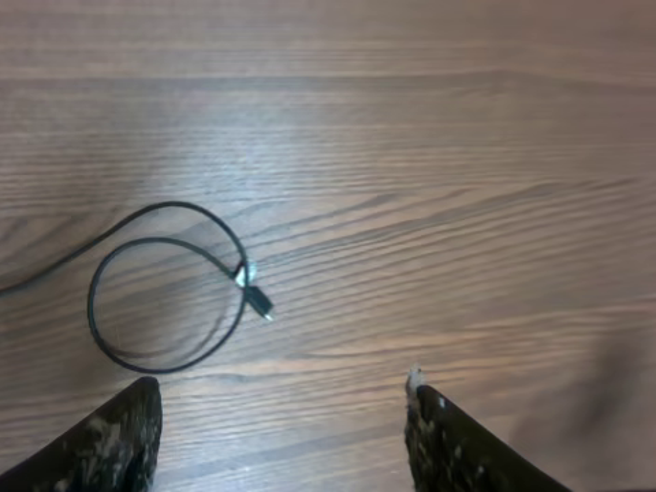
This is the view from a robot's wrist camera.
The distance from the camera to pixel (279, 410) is 344 millimeters.
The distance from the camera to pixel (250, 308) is 331 millimeters.
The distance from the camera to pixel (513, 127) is 404 millimeters.
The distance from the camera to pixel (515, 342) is 420 millimeters.
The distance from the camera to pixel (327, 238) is 349 millimeters.
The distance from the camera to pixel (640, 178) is 461 millimeters.
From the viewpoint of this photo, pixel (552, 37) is 414 millimeters away.
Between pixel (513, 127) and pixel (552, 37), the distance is 92 millimeters.
